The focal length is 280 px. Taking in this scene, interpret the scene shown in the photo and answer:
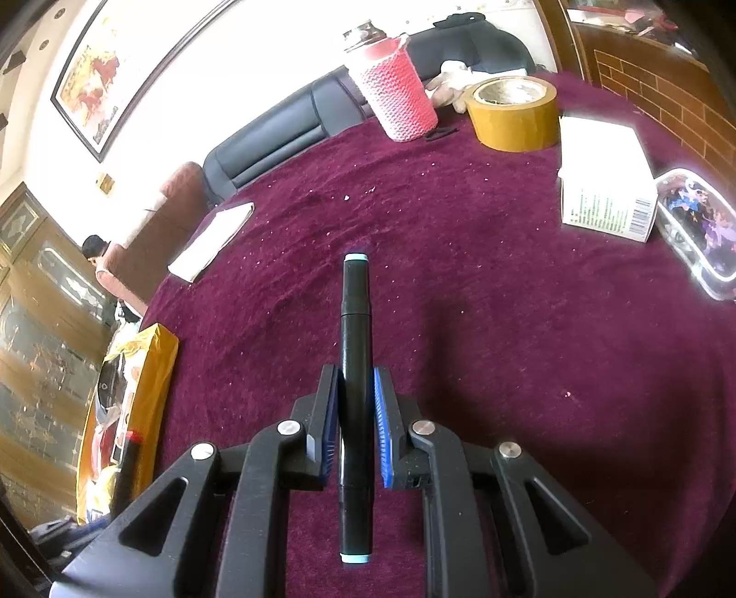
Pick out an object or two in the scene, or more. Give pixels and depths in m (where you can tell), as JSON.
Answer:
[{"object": "white carton", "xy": [603, 184]}, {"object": "clear printed case", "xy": [699, 230]}, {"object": "pink knit-covered bottle", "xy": [398, 92], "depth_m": 0.268}]

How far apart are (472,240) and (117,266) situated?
4.796 feet

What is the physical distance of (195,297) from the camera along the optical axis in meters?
0.348

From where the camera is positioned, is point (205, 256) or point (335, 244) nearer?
point (335, 244)

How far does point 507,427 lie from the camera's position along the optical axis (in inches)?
4.08

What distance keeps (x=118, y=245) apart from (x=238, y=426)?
1.397 m

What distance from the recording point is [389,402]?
0.285 ft

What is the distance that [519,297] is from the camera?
13.4cm

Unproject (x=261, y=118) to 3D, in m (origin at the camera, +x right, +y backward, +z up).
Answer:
(-0.477, -1.187, 0.957)

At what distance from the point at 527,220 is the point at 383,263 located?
0.106 metres

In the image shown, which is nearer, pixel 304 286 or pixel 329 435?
pixel 329 435

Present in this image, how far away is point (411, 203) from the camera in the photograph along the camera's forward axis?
22.1 cm

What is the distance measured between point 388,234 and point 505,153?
0.138m

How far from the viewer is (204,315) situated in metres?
0.298

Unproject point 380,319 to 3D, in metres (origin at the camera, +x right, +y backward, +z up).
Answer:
(0.017, -0.171, -0.010)

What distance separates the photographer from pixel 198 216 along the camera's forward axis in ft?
4.855

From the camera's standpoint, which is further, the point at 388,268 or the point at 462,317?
the point at 388,268

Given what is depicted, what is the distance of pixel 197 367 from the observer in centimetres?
24.7
